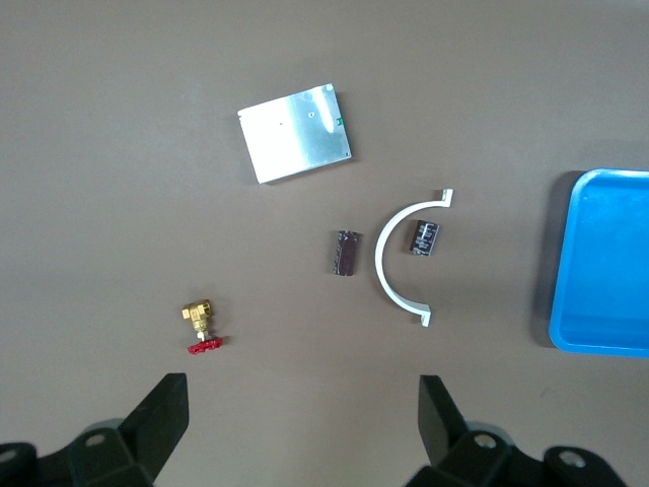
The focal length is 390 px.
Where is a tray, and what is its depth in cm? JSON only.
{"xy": [600, 306], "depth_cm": 58.3}
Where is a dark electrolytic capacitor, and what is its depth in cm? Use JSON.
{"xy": [424, 235], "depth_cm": 54.5}
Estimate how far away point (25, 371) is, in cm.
62.2
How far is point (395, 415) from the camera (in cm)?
62.2
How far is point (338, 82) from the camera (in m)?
0.543
